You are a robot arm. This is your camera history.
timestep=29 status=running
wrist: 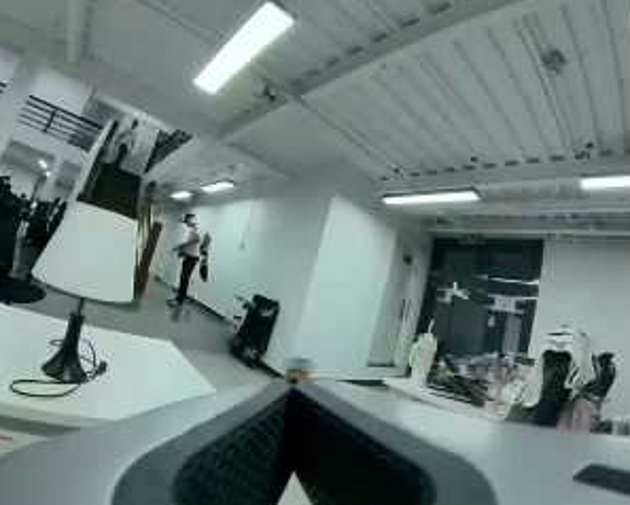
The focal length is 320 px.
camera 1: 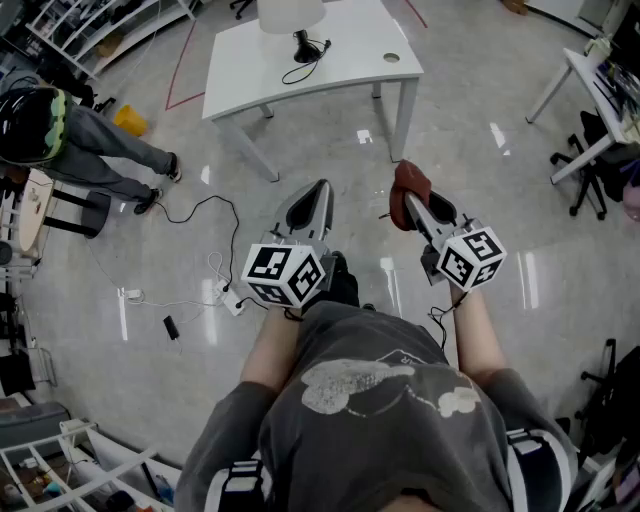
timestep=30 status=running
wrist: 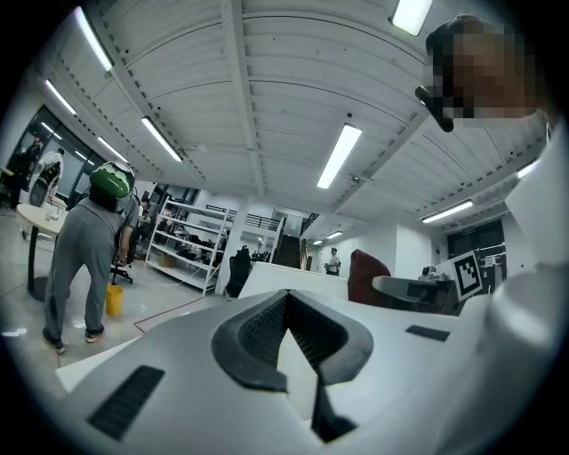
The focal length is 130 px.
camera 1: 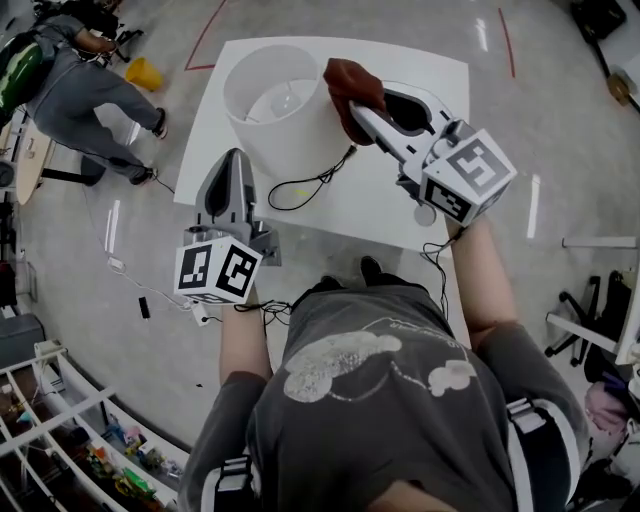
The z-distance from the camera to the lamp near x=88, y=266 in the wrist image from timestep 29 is 0.51 metres.
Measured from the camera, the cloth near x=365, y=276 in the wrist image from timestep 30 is 0.19 metres away.
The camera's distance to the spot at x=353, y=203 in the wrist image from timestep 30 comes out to 3.14 metres.
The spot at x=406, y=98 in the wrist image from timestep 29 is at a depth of 2.55 metres.
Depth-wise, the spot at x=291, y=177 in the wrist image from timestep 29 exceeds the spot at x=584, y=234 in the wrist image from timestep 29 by 1.29 metres.
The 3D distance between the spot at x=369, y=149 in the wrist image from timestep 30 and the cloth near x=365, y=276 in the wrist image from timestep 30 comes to 2.19 metres.
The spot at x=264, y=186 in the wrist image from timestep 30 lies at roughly 3.42 metres from the camera.
